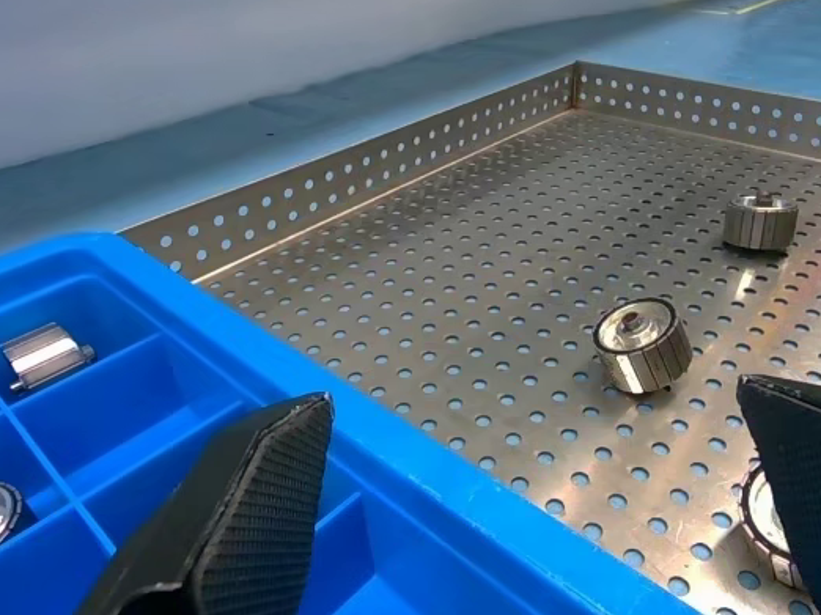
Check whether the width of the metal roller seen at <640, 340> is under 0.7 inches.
No.

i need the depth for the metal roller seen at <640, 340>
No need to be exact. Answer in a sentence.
It's about 10 inches away.

